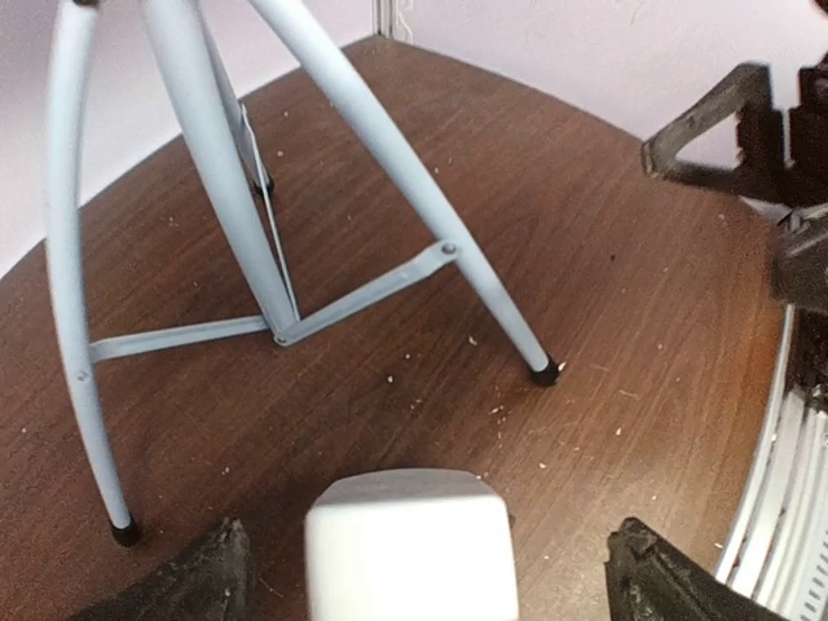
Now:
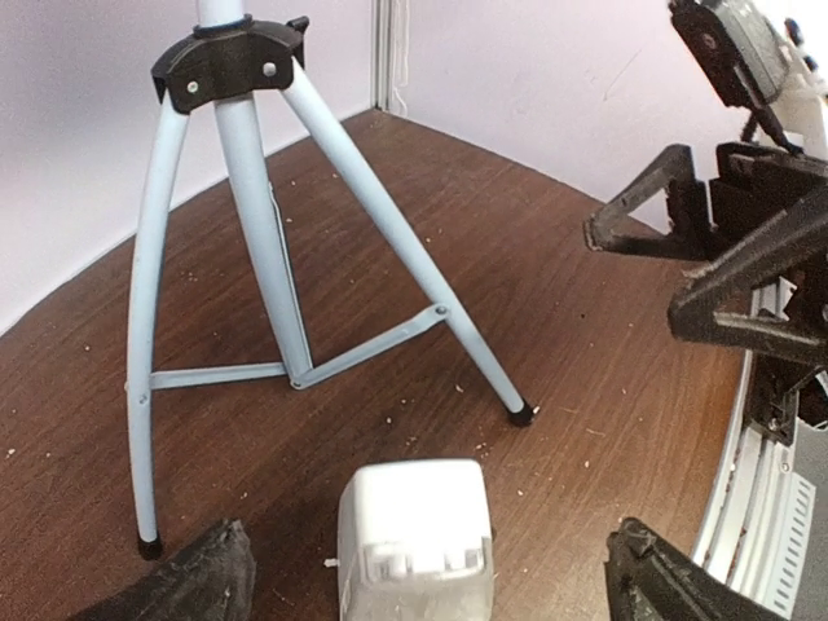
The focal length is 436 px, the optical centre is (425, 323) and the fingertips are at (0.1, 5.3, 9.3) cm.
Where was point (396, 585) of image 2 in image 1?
out of view
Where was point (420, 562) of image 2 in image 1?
out of view
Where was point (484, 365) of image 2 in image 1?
[501, 315]
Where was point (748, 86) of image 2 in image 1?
out of view
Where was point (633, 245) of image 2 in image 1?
[698, 174]
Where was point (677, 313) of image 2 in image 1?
[786, 265]
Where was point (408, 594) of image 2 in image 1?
out of view
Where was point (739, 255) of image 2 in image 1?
out of view
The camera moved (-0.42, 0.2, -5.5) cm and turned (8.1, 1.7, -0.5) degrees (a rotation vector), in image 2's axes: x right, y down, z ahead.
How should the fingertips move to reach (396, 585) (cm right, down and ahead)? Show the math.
Same point in image 1: out of view, so can't triangulate
Depth ≈ 10.4 cm
Right of the camera ≈ -0.8 cm
Down from the camera ≈ 7.1 cm
From the fingertips = (right, down, depth) - fingertips = (-0.8, 7.1, 10.4) - (0.1, 5.3, 9.3) = (-0.9, 1.8, 1.1) cm
Between the fingers? no
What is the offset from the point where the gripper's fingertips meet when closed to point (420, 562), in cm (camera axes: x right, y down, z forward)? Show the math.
Same point in image 1: out of view, so can't triangulate
Depth ≈ 10.6 cm
Right of the camera ≈ -0.1 cm
Down from the camera ≈ 6.5 cm
From the fingertips = (right, down, depth) - fingertips = (-0.1, 6.5, 10.6) - (0.1, 5.3, 9.3) = (-0.2, 1.2, 1.3) cm
Between the fingers? maybe
